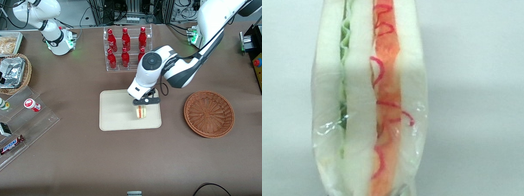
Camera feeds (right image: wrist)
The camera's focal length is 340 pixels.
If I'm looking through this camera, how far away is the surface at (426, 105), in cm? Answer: 13.6 centimeters from the camera.
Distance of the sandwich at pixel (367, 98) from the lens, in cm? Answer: Its depth is about 13.5 centimeters.
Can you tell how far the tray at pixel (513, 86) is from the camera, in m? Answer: Roughly 0.344 meters from the viewpoint.
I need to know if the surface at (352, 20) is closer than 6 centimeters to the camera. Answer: Nope
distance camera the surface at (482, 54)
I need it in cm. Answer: Roughly 33.3 centimeters from the viewpoint.
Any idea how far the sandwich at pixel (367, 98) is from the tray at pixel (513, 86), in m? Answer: ~0.249 meters
